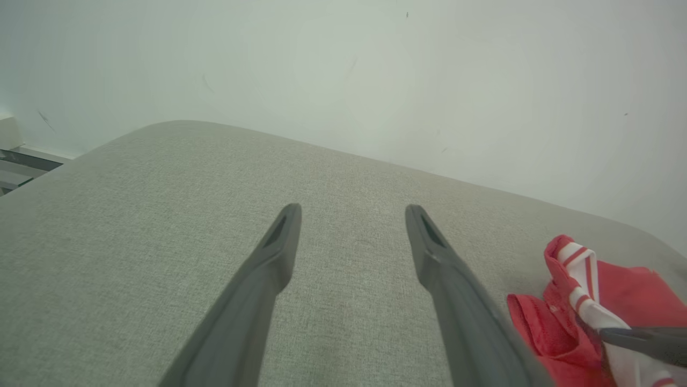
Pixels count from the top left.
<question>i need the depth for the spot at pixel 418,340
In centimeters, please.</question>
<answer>19.5</answer>
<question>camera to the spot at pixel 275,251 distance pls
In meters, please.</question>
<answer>0.082</answer>
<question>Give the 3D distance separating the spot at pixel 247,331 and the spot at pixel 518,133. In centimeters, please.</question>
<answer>73.2</answer>
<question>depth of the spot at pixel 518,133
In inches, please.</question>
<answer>24.1</answer>
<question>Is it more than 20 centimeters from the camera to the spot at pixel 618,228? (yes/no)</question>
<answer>yes</answer>
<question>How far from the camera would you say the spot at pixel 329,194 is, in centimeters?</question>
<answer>31.7</answer>
